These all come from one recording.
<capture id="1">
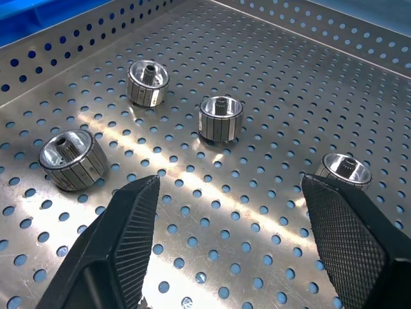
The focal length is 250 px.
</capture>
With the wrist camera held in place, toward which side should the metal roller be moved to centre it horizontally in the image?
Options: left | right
right
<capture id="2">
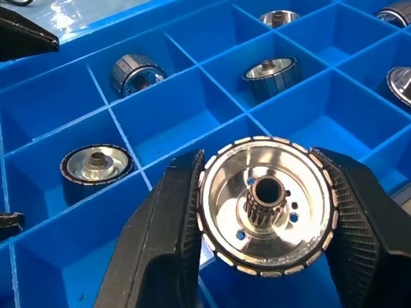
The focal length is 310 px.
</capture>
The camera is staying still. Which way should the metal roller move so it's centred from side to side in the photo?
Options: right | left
left
